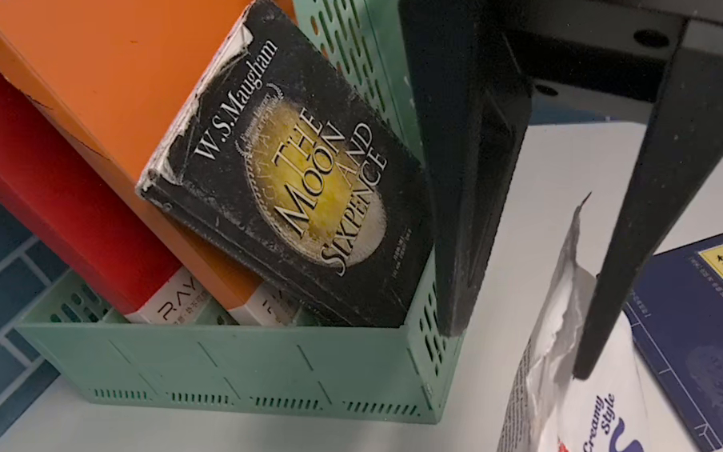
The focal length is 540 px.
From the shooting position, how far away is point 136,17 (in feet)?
1.253

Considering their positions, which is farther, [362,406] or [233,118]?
[362,406]

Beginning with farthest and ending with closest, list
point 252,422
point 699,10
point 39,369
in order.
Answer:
1. point 39,369
2. point 252,422
3. point 699,10

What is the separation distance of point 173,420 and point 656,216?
442 millimetres

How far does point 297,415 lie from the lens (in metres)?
0.420

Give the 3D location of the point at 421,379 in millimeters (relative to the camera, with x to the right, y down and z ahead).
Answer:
(38, 93, 341)

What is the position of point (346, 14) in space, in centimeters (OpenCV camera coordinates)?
(-0.4, -14.1, 44.9)

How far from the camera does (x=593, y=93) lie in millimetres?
148

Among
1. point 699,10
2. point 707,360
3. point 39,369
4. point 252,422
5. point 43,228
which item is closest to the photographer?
point 699,10

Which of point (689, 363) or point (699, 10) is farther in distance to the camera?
point (689, 363)

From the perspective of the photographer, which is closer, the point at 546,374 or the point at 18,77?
the point at 546,374

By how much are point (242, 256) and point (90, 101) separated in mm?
105

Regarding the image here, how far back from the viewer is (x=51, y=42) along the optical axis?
345 millimetres

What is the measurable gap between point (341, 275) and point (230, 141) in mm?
93

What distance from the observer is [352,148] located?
396mm

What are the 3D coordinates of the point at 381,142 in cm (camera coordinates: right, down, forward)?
(1.8, -5.3, 41.4)

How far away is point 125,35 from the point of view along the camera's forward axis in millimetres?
375

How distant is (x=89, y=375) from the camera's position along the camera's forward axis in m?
0.481

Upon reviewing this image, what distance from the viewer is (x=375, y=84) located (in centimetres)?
47.6

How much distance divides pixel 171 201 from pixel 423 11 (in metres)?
0.215

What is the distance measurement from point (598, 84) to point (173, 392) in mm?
406

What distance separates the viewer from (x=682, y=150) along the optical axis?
10.8 centimetres

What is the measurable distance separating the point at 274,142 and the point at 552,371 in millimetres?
273
